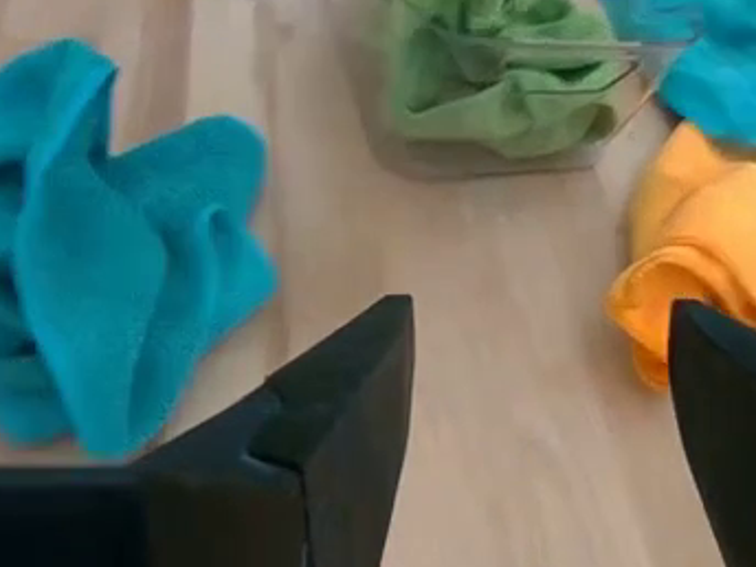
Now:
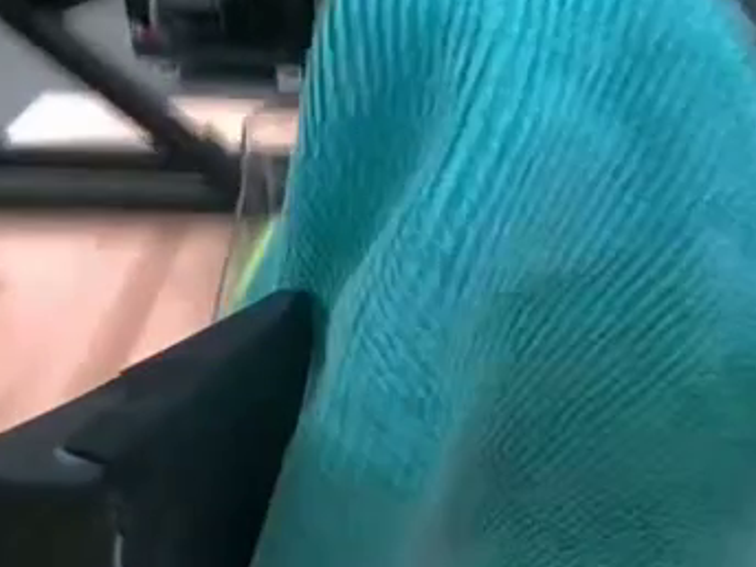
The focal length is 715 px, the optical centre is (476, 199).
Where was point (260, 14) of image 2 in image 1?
out of view
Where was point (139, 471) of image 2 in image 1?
on the gripper
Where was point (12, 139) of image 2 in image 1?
out of view
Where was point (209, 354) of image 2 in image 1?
on the gripper
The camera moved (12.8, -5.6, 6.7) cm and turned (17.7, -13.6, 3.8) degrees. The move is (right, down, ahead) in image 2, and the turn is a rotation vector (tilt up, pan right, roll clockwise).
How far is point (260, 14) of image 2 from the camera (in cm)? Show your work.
Same point in image 1: out of view, so can't triangulate
Estimated depth: about 259.7 cm
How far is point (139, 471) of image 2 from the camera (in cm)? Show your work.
Same point in image 1: it moves with the camera, so can't triangulate
Estimated depth: about 6.2 cm
